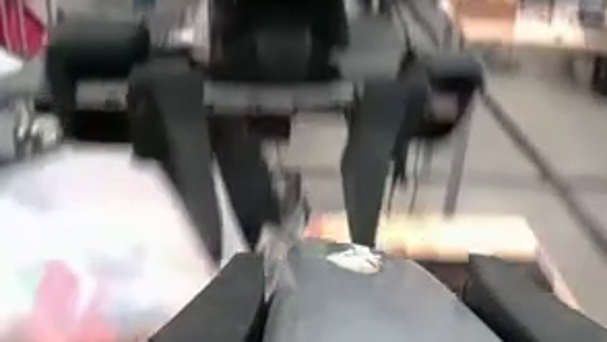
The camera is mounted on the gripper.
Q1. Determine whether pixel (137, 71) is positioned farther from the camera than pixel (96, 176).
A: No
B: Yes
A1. A

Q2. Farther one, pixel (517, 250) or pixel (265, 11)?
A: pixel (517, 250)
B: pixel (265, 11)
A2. A

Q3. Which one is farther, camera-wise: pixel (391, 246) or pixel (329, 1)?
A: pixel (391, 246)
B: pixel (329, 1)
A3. A

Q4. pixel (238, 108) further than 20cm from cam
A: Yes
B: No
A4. A

